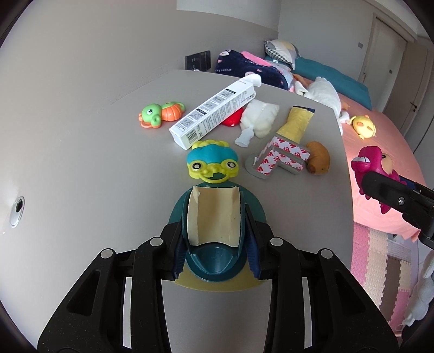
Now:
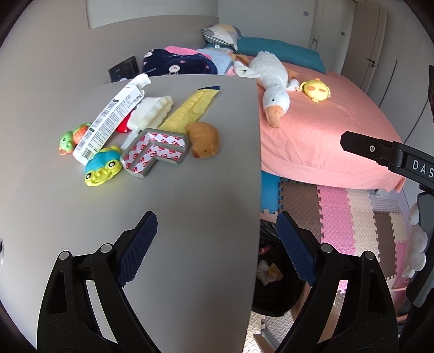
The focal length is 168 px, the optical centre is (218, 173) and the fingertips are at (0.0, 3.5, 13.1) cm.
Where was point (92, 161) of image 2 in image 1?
[204, 151]
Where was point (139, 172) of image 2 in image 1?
[266, 173]
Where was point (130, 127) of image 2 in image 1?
[245, 123]
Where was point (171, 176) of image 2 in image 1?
[290, 184]
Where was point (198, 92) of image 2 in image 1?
[298, 109]
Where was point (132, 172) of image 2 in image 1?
[256, 170]
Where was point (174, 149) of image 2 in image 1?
[294, 160]
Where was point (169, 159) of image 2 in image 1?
[292, 168]
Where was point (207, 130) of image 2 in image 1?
[324, 151]
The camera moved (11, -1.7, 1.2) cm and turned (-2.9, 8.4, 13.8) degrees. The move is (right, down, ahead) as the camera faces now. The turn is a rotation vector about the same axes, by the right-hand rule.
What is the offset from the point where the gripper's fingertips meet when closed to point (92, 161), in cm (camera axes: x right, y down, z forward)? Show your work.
Match in image 1: (204, 151)
Lens distortion: too large to triangulate
Depth ~ 15.7 cm
Right of the camera ~ -14.8 cm
Down from the camera ~ -1.3 cm
Offset = (right, down, depth) - fingertips = (-14.8, -1.3, 15.7) - (0.0, 3.5, 13.1) = (-14.8, -4.8, 2.6) cm
Is that point where the fingertips would close? no
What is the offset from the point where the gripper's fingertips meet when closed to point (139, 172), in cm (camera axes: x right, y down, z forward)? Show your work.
Match in image 1: (266, 173)
Lens distortion: too large to triangulate
Depth ~ 17.1 cm
Right of the camera ~ -8.6 cm
Down from the camera ~ 0.0 cm
Offset = (right, down, depth) - fingertips = (-8.6, 0.0, 17.1) - (0.0, 3.5, 13.1) = (-8.6, -3.5, 4.0) cm
Is that point where the fingertips would close? no
